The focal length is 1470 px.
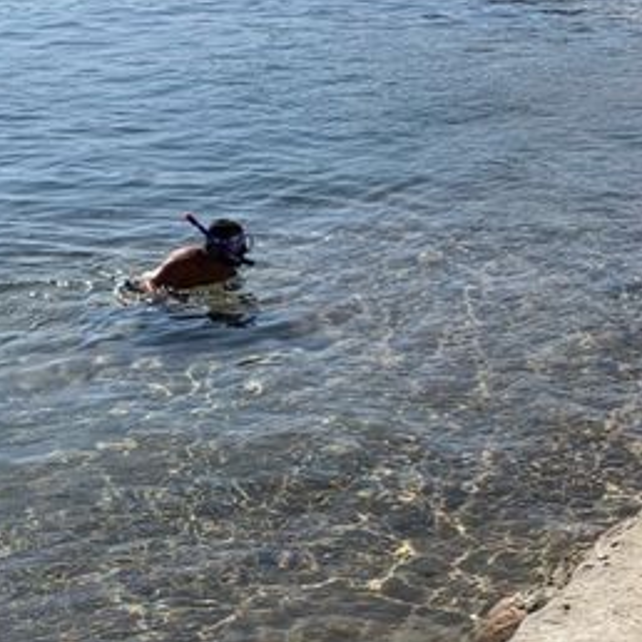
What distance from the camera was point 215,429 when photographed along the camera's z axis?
9.84m

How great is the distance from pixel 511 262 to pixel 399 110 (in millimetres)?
7718

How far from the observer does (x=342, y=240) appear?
14.3 m

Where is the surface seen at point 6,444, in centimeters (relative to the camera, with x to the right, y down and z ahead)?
(-211, 82, 968)

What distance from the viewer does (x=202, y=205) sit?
52.5 feet

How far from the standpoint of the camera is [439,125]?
19.4 metres

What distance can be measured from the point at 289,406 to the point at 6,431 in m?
1.96

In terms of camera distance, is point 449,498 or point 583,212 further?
point 583,212

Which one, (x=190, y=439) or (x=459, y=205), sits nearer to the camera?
(x=190, y=439)

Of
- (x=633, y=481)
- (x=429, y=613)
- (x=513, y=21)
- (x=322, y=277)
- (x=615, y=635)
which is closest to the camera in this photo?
(x=615, y=635)

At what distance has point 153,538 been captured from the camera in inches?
328

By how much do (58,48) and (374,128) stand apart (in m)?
10.3

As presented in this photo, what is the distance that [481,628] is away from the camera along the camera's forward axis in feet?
21.7

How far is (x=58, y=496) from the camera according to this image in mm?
8914

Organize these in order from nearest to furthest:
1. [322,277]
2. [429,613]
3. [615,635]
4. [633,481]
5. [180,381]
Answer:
1. [615,635]
2. [429,613]
3. [633,481]
4. [180,381]
5. [322,277]

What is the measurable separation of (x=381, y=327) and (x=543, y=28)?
54.0 feet

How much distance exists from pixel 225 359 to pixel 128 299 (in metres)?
1.81

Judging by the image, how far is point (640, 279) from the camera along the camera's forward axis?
1251 cm

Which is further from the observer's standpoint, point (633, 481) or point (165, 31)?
point (165, 31)

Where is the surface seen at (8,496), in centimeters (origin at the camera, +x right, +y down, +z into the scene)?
(-193, 108, 892)

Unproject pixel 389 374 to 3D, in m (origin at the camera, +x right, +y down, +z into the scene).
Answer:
(0.49, 0.39, 10.65)

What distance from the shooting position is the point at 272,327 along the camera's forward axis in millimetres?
11774

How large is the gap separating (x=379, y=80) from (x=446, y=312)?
11.6m
